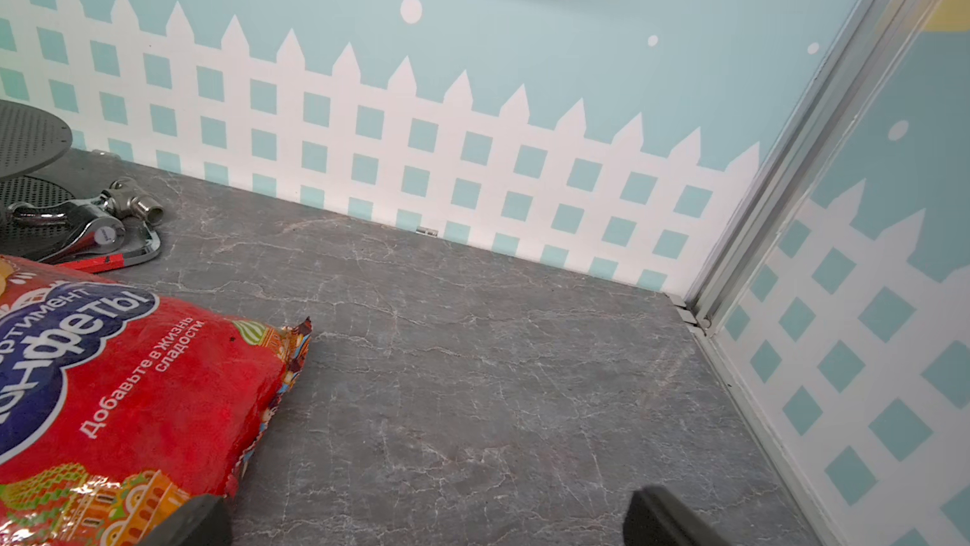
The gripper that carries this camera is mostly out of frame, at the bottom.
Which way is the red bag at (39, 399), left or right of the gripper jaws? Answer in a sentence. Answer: Relative to the gripper, the red bag at (39, 399) is on the left.
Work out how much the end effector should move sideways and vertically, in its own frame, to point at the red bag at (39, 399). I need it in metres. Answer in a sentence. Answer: Aligning the claw with the red bag at (39, 399) in the gripper's frame takes 0.160 m left and 0.029 m down.
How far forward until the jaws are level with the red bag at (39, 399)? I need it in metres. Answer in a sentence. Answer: The remaining forward travel before the fingers are even with the red bag at (39, 399) is 0.073 m.
